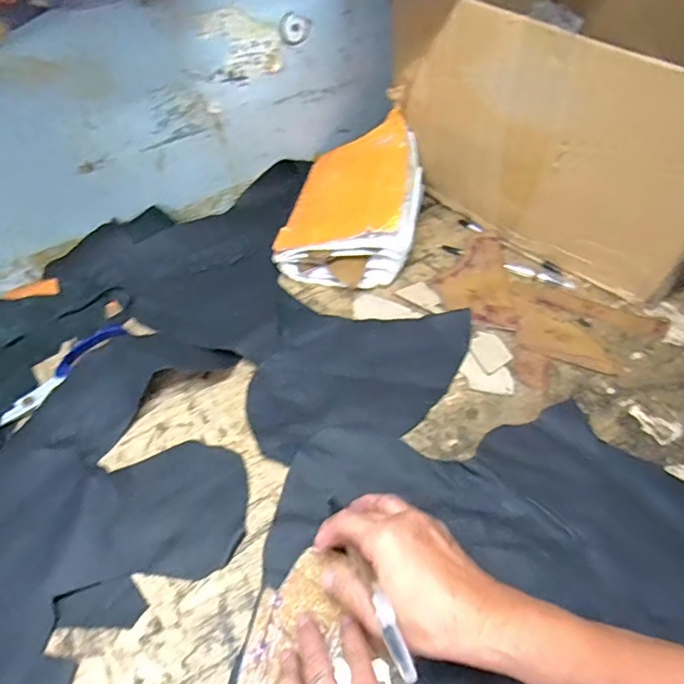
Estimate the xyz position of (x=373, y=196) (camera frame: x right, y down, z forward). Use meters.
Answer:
(0.033, -0.153, 0.561)

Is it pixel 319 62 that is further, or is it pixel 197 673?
pixel 319 62

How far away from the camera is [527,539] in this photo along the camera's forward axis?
39.7 cm

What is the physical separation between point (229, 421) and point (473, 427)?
21.4 cm

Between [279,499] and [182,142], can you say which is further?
[182,142]

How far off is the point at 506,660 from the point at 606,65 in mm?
432

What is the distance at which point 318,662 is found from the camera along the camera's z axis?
0.314 metres

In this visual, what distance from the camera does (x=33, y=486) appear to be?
0.427 meters

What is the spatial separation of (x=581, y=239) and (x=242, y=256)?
366 mm

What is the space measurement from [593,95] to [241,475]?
435 mm

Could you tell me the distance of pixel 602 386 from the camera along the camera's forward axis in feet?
1.608

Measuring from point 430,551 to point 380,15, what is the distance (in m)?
0.588

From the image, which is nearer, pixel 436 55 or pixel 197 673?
pixel 197 673

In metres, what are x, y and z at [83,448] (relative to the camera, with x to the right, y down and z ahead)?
(-0.219, 0.090, 0.452)

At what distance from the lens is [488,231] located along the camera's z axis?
2.059 feet

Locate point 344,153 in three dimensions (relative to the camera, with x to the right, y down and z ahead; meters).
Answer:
(0.003, -0.234, 0.662)

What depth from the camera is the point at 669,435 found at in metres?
0.453

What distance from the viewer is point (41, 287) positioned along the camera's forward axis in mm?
586

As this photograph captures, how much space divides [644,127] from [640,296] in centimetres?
18.3

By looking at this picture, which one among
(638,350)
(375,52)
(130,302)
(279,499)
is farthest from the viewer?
(375,52)

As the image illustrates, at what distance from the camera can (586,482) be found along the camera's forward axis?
421 mm

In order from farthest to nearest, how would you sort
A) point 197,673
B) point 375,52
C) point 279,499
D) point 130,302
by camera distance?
point 375,52 → point 130,302 → point 279,499 → point 197,673

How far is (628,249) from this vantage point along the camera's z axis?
52.9cm
